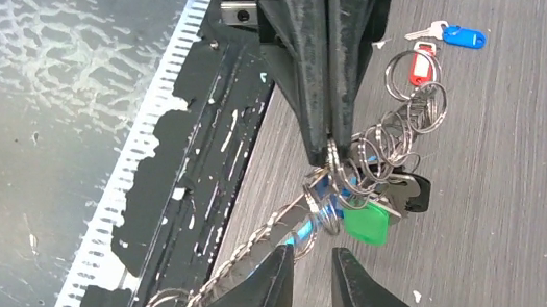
Between the blue-tagged key near 460,34 and the green tag near 367,225, the one closer to the gripper's fingertips is the green tag.
The vertical direction in the picture that takes the red tag near 420,66 to the green tag near 367,225 is down.
With the green tag near 367,225 as reference, camera depth of the red tag near 420,66: farther.
To be in the horizontal centre of the wrist-camera image, the red tag near 420,66 would need to be nudged to the left.
